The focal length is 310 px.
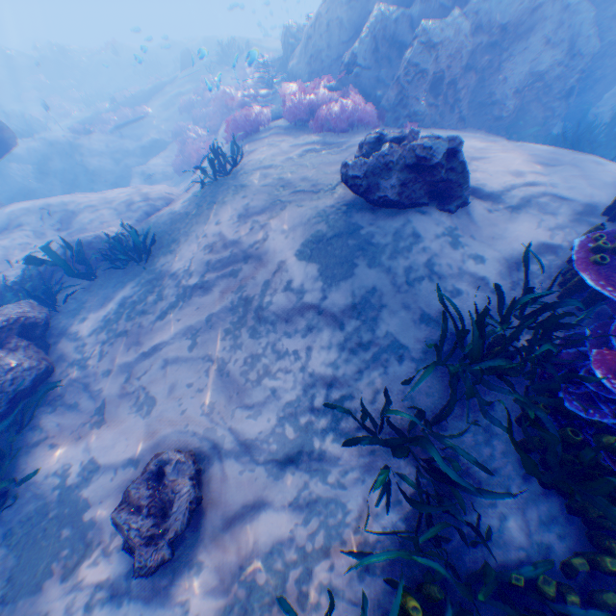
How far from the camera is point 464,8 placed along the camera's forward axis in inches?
333

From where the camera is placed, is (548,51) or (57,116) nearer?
(548,51)

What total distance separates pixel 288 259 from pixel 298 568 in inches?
160

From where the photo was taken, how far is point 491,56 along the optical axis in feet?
29.1

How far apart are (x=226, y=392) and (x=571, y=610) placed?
4.24 metres

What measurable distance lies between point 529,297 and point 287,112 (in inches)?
337

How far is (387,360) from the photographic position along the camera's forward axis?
14.0ft

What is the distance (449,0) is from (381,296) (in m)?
10.4

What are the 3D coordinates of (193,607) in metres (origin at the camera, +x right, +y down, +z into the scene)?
(-1.17, 3.08, 3.17)

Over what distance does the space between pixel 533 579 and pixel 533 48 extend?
1207 cm

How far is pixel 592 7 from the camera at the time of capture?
29.9 feet

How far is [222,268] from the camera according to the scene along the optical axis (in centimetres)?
560

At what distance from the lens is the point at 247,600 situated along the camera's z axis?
3168mm

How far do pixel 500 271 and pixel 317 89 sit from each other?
8.37 m

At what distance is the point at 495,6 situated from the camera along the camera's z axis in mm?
8266

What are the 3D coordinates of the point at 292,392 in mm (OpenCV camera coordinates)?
(-223, 1185, 4332)

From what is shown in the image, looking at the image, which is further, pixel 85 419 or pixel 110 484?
pixel 85 419

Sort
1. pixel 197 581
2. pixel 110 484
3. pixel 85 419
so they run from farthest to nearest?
pixel 85 419
pixel 110 484
pixel 197 581

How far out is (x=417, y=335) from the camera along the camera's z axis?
4359 millimetres

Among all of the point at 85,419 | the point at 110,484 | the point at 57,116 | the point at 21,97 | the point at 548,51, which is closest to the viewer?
the point at 110,484

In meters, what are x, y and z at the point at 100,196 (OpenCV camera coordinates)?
(-6.76, -3.62, 10.04)

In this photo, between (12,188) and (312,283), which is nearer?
(312,283)

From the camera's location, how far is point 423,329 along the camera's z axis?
14.4ft
